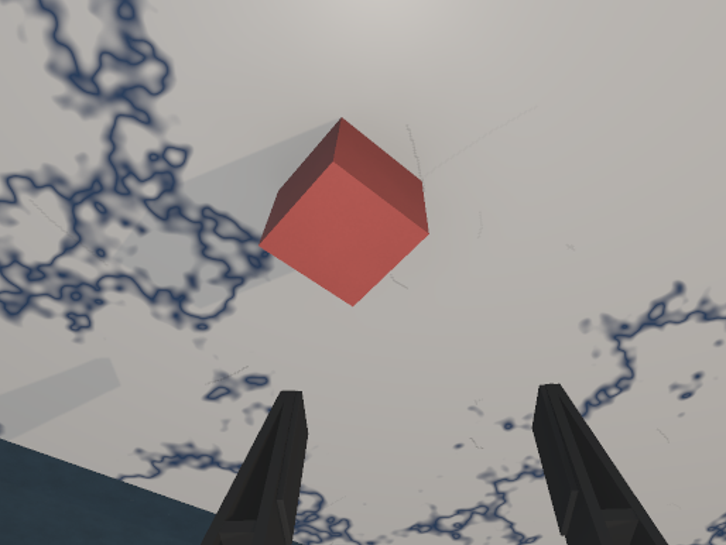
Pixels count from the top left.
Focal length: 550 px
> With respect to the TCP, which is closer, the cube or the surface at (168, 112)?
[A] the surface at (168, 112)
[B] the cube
[B] the cube
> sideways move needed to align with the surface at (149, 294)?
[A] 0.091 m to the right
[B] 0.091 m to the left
[B] 0.091 m to the left
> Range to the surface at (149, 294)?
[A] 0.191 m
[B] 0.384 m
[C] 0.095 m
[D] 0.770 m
[A] 0.191 m
